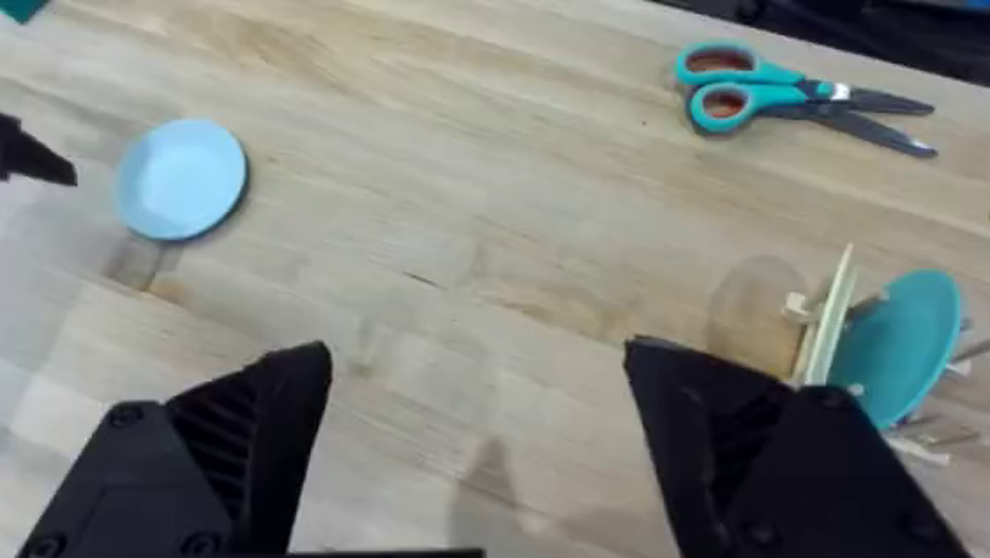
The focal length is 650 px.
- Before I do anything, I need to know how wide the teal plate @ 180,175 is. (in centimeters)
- Approx. 11.5 cm.
